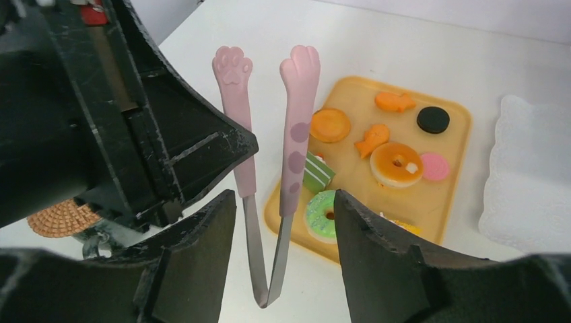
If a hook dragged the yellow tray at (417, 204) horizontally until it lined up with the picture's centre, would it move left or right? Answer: left
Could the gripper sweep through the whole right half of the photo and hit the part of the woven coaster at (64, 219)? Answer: no
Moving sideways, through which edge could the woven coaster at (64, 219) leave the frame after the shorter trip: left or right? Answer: left
